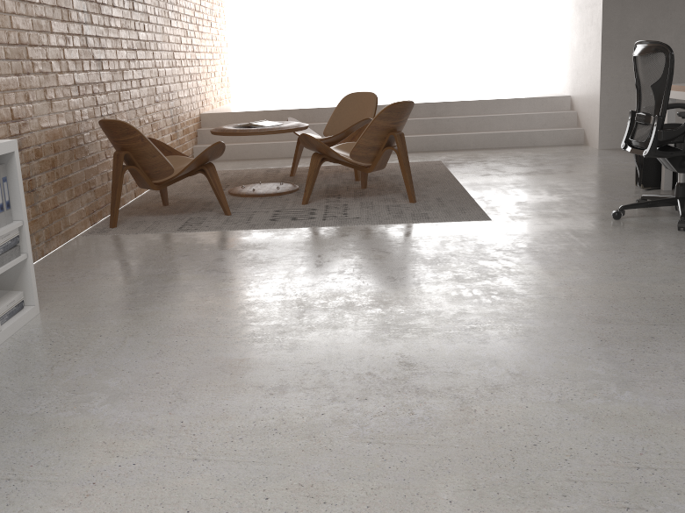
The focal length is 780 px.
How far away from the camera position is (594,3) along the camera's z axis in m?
8.22

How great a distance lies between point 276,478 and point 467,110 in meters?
7.82

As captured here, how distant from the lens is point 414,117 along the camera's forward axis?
9.35 m

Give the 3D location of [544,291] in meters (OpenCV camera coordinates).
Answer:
(0.91, 0.16, 3.55)

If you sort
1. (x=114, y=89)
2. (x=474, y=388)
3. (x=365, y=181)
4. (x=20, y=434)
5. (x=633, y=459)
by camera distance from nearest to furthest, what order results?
1. (x=633, y=459)
2. (x=20, y=434)
3. (x=474, y=388)
4. (x=114, y=89)
5. (x=365, y=181)

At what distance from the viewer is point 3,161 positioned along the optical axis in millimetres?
3317

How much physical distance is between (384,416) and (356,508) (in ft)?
1.63

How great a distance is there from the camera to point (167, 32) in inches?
308

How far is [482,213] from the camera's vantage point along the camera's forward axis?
5288 mm

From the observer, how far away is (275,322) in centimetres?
328

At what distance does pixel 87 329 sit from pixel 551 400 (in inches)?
75.7

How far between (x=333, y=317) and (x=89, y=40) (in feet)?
10.9

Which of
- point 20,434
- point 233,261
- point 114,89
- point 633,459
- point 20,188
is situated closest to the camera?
point 633,459

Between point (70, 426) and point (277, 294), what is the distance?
1428 millimetres

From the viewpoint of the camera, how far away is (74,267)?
14.2 feet

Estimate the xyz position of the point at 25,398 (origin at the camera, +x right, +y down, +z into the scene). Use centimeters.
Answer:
(-107, 48, 261)

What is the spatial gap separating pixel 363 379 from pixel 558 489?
0.86 meters

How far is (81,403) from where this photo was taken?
8.37ft

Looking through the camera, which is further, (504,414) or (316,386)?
(316,386)

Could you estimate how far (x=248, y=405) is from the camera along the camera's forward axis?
8.19ft

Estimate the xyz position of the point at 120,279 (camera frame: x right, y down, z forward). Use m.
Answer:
(-1.16, 0.12, 4.04)

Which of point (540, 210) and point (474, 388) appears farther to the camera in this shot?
point (540, 210)
